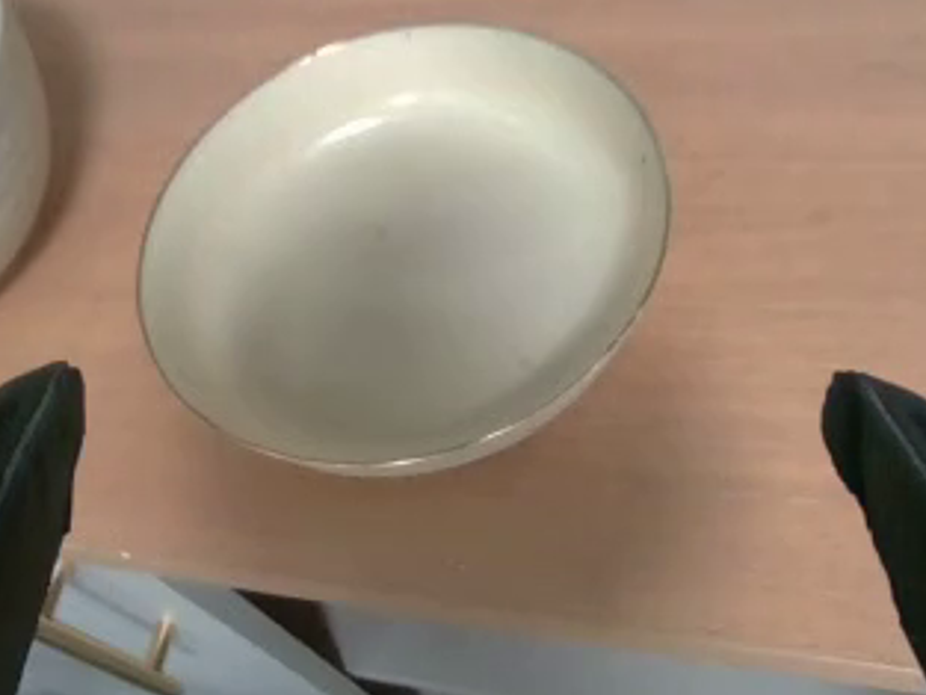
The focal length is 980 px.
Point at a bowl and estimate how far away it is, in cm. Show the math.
Location: (409, 220)
Opposite edges: (143, 251), (661, 251)
Size in pixels = 661 - 143 = 518 px
Actual size ~ 15.6 cm
Distance = focal length * actual size / size in pixels = 980 * 15.6 / 518 = 29.5 cm
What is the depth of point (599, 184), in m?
0.295
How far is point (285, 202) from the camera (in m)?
0.332
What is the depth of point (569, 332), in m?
0.284
